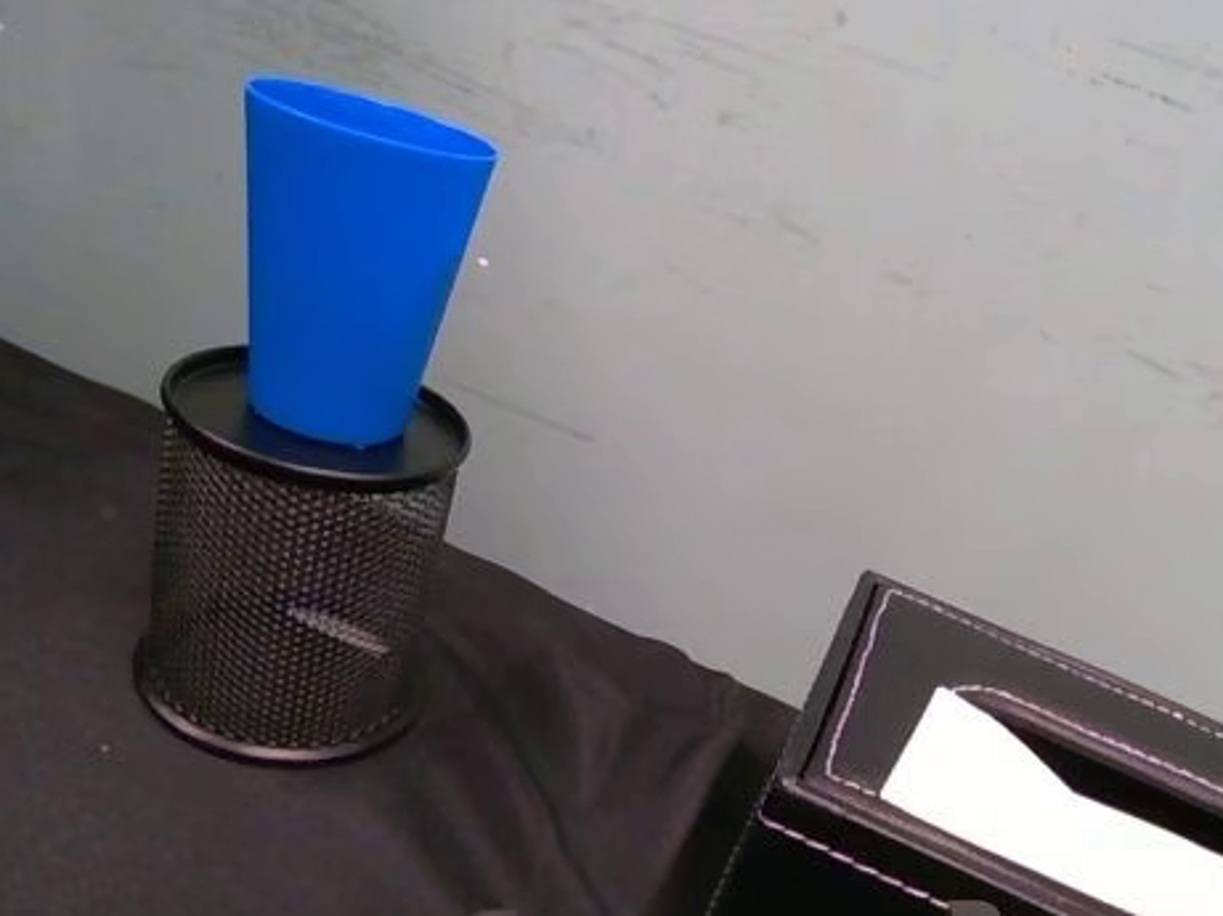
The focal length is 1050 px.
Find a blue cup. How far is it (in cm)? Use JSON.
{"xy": [367, 189], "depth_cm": 24.3}
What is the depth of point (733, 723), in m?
0.397
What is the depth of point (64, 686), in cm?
30.7
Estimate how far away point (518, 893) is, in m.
0.291
